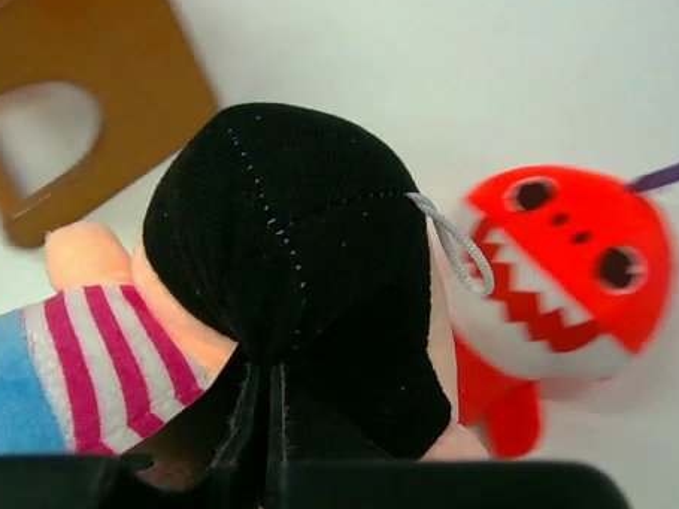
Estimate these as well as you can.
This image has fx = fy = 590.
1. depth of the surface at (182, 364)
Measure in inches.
around 5.8 inches
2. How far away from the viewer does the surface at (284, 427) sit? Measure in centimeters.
around 8.6 centimeters
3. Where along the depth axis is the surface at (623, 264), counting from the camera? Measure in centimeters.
around 28.7 centimeters
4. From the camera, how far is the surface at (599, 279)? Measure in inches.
around 11.2 inches
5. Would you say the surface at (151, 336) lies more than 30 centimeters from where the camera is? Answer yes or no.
no
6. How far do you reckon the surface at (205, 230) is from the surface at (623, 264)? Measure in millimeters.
around 224 millimeters
